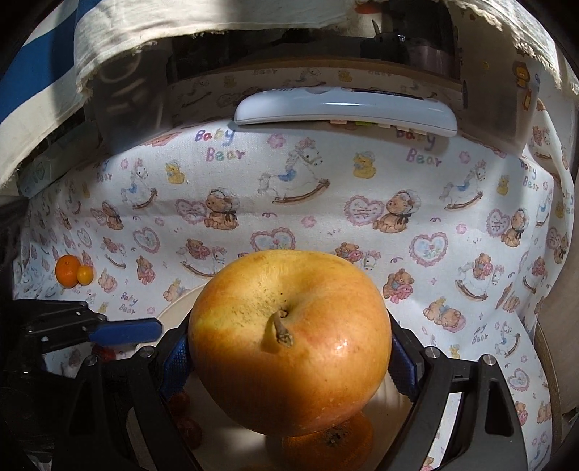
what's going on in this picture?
a black gripper is holding a big yellow-orange fruit above a pale plate with more fruit on it, with a white cartoon-print cloth covering the surface and background.
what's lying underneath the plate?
a white cloth with cartoon prints
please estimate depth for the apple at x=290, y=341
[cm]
Depth: 6.5 cm.
